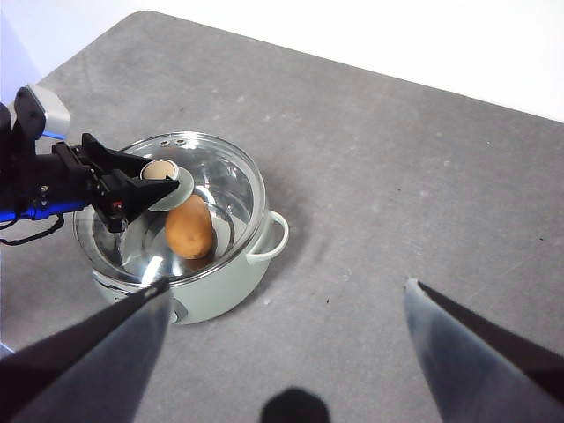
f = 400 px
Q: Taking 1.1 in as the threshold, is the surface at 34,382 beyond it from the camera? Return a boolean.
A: True
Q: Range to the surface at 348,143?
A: 29.3 in.
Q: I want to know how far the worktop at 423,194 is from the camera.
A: 26.4 in.
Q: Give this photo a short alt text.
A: Robot gripper reaching into a pot
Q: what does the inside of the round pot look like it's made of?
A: It looks like shiny metal, probably stainless steel.
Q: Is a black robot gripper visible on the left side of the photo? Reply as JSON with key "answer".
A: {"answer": "yes"}
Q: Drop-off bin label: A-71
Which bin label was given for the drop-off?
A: Bin A-71
